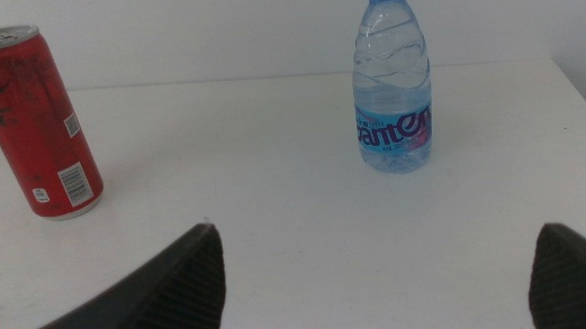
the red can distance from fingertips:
35.5cm
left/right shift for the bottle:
2.4cm right
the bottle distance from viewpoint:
39.1cm
